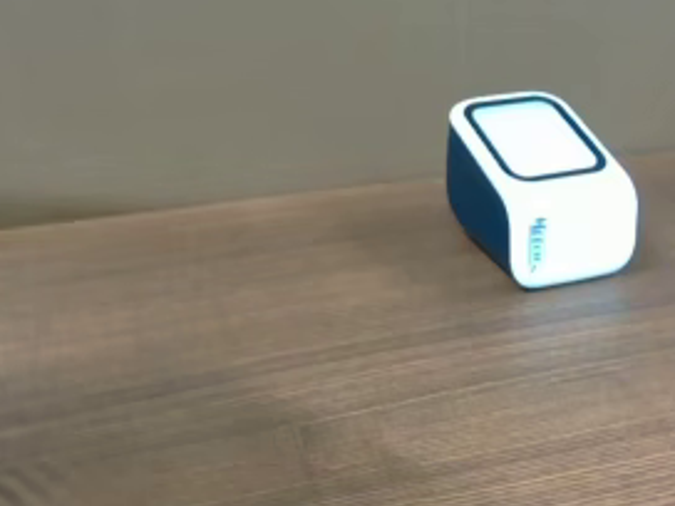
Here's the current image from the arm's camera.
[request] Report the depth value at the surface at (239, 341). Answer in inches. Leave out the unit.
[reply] 17.8
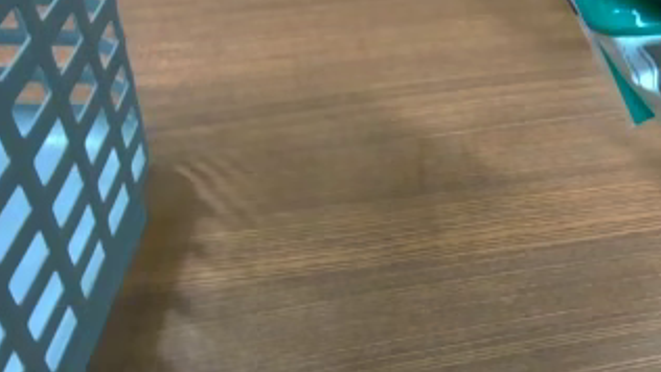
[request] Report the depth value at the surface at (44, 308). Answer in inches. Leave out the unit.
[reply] 10.7
